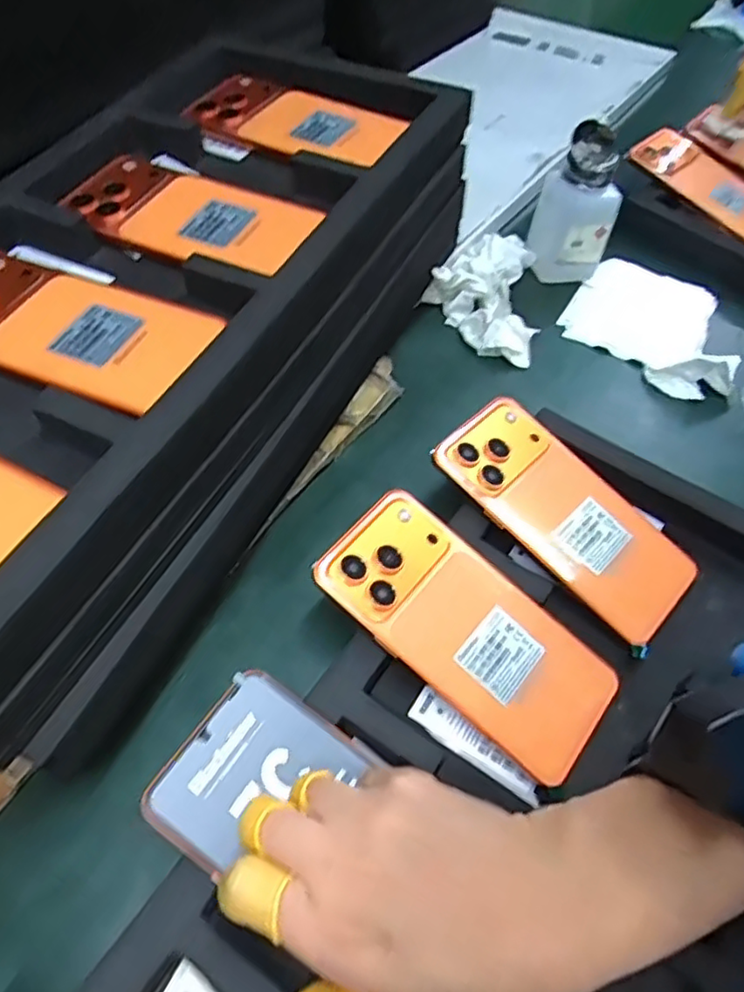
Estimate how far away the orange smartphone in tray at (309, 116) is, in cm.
45.1
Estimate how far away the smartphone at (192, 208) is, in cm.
39.5
